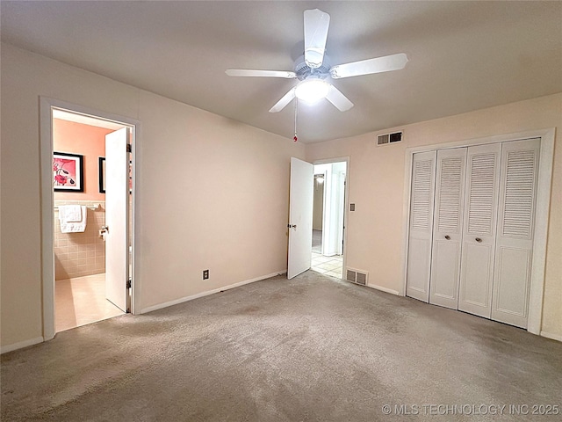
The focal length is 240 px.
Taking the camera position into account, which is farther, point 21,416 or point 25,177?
point 25,177

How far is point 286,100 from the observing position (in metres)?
2.14

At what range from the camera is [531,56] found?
1.84 metres

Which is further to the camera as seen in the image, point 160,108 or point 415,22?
point 160,108

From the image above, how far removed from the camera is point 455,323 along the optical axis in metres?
2.75

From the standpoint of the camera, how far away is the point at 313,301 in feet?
10.7

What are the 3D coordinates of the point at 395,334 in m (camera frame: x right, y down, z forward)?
(1.16, 1.25, 2.47)

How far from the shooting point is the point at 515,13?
1433 mm

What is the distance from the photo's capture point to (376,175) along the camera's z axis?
3.82m

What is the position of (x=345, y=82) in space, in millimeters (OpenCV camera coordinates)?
(603, -1201, 2279)

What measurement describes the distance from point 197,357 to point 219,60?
2.45 metres

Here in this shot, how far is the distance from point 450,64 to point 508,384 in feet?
8.17

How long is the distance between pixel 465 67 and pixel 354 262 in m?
2.94

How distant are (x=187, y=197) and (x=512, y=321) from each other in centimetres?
400

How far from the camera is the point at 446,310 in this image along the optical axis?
3068 mm

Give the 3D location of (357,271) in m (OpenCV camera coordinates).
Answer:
(1.27, 1.00, 4.04)

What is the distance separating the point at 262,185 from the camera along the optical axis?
4.05m

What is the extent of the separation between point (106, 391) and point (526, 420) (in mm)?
2685

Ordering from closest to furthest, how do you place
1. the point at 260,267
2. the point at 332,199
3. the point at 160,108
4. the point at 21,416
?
1. the point at 21,416
2. the point at 160,108
3. the point at 260,267
4. the point at 332,199

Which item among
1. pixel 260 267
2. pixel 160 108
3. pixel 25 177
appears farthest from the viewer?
pixel 260 267

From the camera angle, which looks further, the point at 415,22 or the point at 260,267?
the point at 260,267

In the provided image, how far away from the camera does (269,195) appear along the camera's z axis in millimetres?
4160

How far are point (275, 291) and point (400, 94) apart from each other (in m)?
2.92
